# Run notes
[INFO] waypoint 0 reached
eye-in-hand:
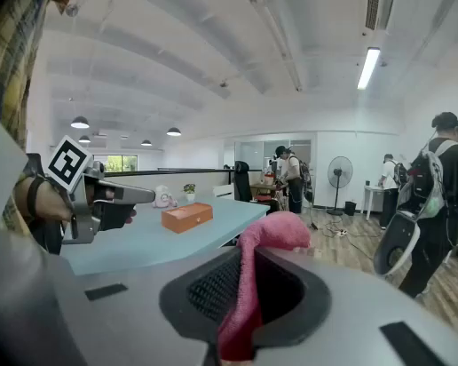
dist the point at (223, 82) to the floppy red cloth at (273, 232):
11.1 ft
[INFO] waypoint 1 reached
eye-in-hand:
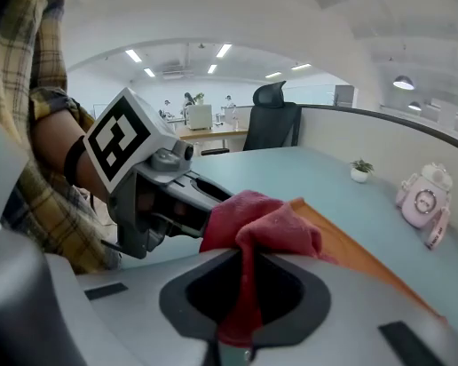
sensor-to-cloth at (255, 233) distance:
0.3 ft
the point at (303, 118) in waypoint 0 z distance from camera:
10.3 ft
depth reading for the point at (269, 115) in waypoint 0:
12.2 ft
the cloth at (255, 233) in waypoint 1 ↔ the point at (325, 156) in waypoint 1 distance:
2.2 ft
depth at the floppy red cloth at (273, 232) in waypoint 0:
0.3 ft
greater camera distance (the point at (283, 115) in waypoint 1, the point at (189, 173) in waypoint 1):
the point at (283, 115) in waypoint 1
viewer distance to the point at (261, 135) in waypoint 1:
3.0 ft
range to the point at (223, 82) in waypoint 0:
8.5 ft
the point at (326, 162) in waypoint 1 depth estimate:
1.6 ft
